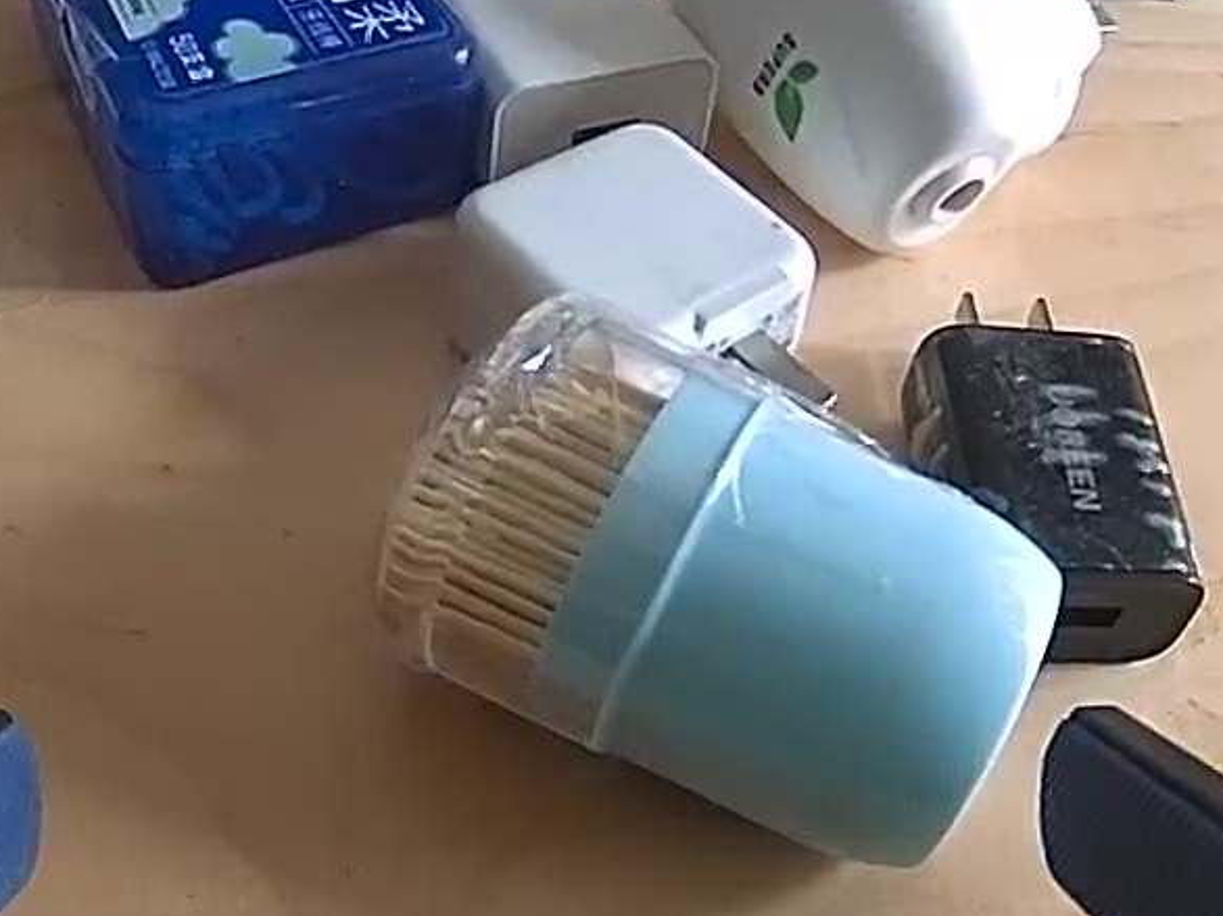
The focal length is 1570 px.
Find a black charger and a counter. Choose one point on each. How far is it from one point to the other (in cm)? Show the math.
Black charger: pixel (1067, 489), depth ~ 16.9 cm
Counter: pixel (180, 781), depth ~ 16.2 cm
Difference in the image plane ~ 10.3 cm
Depth difference = 16.9 - 16.2 = 0.7 cm
Straight-line distance = sqrt(difference in the image plane**2 + depth difference**2) = sqrt(10.3**2 + 0.7**2) = 10.3 cm
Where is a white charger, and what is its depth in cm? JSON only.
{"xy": [639, 243], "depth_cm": 18.2}
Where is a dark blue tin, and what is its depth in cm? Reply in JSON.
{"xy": [243, 51], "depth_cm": 19.8}
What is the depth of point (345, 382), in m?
0.20
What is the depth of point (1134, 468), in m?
0.17
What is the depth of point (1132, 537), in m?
0.17
